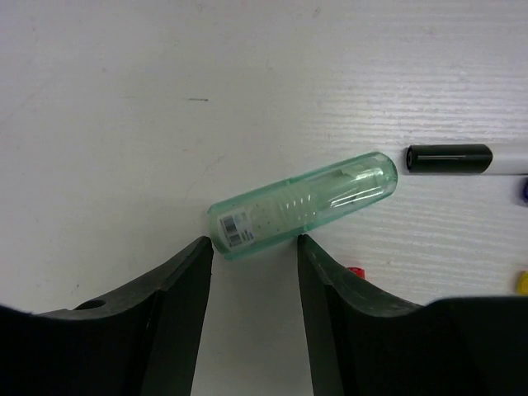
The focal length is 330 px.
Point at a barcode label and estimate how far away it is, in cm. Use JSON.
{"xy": [235, 224], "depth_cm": 15.0}
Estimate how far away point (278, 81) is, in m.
0.15
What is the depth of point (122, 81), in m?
0.16
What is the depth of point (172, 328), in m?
0.09
